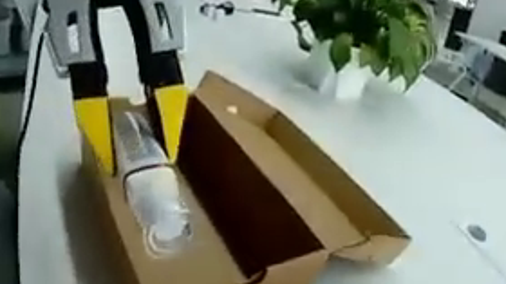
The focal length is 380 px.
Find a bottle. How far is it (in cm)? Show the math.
Position in the image: (147, 174)
Edge pixels: (126, 190), (176, 174)
Apparent size = sqrt((176 - 126)**2 + (190 - 174)**2) = 52 px
Physical size ~ 2.7 cm
Distance = focal length * physical size / apparent size = 380 * 2.7 / 52 = 19.7 cm
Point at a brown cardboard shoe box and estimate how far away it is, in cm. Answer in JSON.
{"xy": [275, 207], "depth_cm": 35.2}
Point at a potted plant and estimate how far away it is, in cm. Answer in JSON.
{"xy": [364, 29], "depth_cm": 67.3}
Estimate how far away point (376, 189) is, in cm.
52.6
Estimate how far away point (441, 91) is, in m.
1.004
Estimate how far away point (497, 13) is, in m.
3.849
